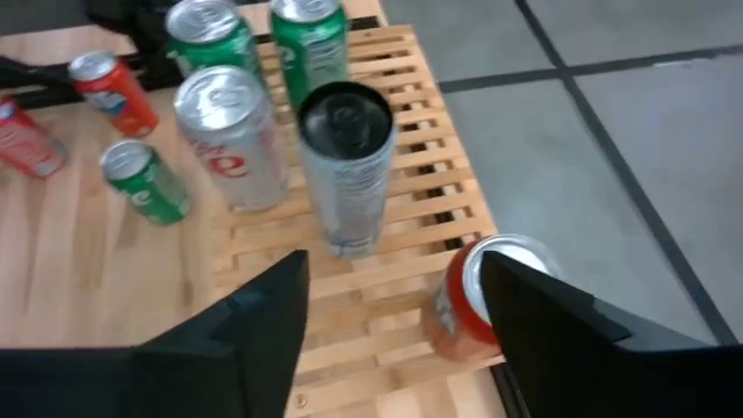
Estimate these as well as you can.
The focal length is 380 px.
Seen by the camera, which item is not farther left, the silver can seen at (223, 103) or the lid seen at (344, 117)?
The lid
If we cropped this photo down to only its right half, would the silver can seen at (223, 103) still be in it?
No
